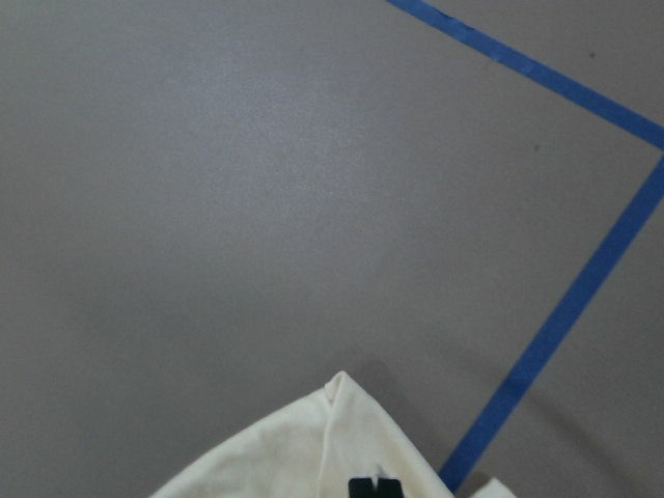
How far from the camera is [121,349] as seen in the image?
24.7cm

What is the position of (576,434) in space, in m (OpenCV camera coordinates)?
(0.101, 0.078, 0.200)

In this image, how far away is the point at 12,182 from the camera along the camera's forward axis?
0.931ft

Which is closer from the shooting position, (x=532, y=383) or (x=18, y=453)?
(x=532, y=383)

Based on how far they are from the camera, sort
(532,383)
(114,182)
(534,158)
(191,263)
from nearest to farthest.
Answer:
(532,383)
(534,158)
(191,263)
(114,182)

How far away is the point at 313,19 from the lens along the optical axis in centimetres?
27.0

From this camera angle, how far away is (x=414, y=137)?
9.56 inches

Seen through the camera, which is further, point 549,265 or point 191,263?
point 191,263

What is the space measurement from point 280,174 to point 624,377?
183 millimetres

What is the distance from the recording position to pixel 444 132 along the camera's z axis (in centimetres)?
24.0

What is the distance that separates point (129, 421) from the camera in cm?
23.7

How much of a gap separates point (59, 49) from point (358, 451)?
29.5 centimetres

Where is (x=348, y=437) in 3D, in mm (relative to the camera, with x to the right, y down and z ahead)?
(6, 82, 208)

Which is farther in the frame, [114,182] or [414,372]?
[114,182]

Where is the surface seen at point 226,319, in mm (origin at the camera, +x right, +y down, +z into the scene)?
(-53, 36, 240)

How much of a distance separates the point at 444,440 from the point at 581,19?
215mm

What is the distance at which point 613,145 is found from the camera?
0.223 metres

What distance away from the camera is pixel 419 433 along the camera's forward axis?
0.692 feet

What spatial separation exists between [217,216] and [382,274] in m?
0.093

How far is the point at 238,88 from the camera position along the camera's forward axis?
269 mm

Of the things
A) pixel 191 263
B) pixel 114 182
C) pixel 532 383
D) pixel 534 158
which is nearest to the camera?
pixel 532 383

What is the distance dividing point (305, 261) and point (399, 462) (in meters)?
0.100

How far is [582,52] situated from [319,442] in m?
0.225
